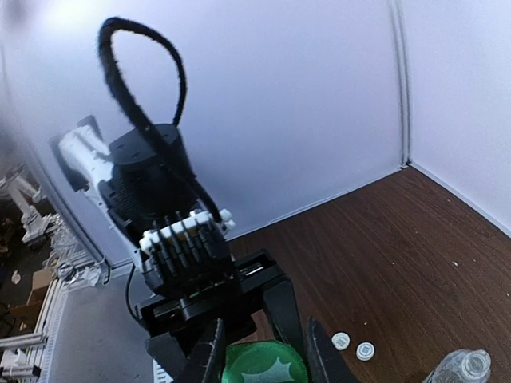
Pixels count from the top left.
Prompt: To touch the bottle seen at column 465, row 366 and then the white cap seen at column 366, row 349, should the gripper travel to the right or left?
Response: left

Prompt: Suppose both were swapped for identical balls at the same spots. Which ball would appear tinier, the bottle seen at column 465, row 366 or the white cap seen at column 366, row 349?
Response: the white cap

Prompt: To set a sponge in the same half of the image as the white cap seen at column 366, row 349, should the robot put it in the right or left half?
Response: right

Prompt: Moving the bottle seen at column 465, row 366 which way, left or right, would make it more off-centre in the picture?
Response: right

